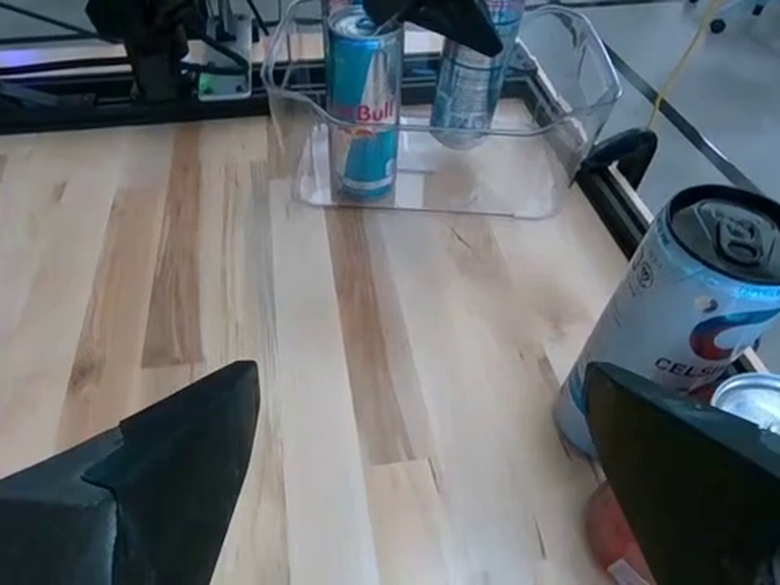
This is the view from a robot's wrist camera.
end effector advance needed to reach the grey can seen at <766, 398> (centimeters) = 7
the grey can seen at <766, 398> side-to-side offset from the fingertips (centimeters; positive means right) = 13
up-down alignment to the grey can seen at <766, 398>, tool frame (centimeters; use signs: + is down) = 5
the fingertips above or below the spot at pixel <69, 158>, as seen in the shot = below
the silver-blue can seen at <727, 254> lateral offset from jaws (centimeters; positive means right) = 12
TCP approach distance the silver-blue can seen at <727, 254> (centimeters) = 9
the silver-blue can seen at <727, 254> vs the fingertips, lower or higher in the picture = higher
